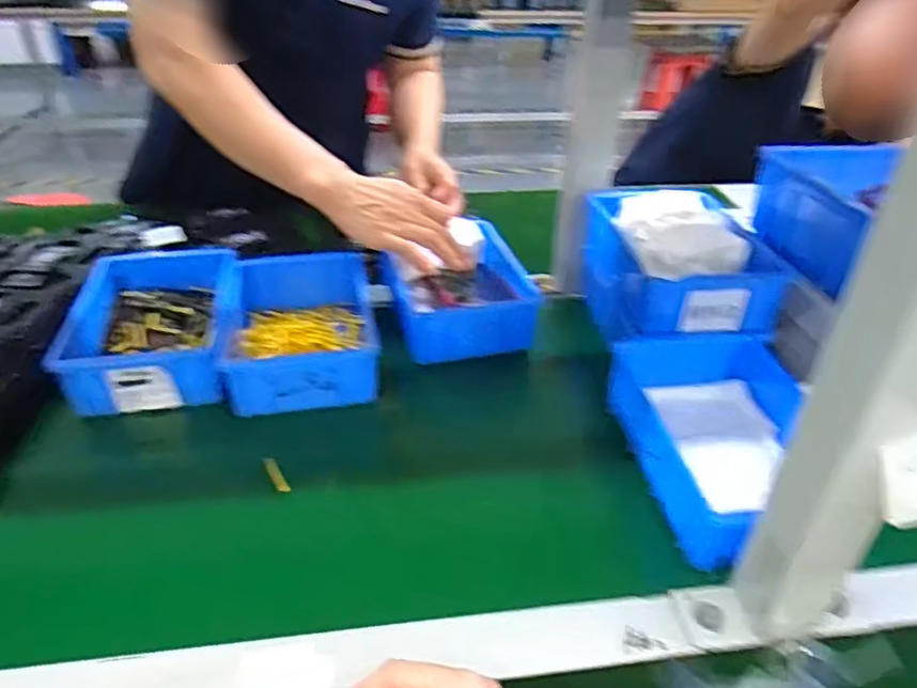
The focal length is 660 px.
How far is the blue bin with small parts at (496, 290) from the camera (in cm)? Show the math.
Endpoints: (401, 332), (537, 285)
Real size ≈ 15.6 cm
Size in pixels = √((537 - 401)² + (332 - 285)²) = 144 px
Distance = focal length × real size / size in pixels = 660 × 15.6 / 144 = 71.5 cm
